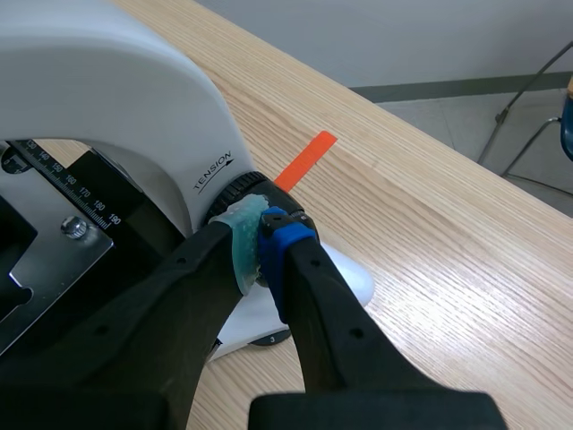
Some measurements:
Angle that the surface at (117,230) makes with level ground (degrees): 19
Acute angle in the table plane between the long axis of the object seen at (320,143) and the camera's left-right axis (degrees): 50
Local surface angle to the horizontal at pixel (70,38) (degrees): 61
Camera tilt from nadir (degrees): 25
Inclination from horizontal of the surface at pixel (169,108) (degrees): 85
